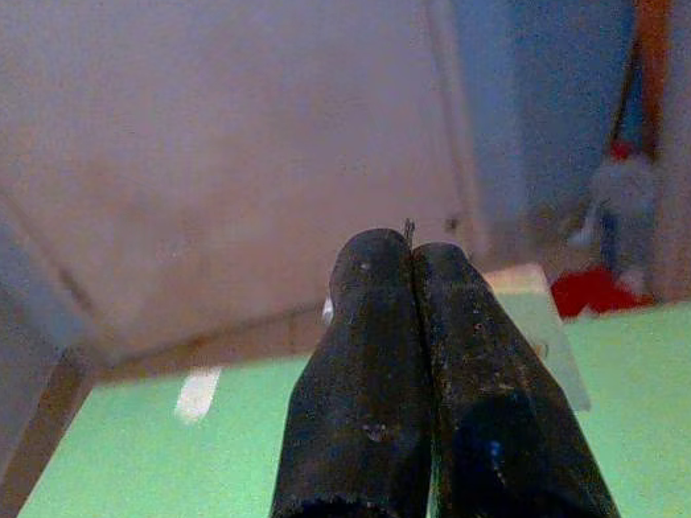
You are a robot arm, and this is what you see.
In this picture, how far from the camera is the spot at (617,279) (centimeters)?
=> 88.9 centimeters.
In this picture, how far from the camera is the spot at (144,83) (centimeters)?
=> 88.6 centimeters.
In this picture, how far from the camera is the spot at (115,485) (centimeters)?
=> 40.8 centimeters.
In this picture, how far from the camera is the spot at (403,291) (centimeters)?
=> 7.8 centimeters.
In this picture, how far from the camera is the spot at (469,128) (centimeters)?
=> 97.2 centimeters.
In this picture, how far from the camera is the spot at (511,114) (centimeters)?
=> 96.3 centimeters.
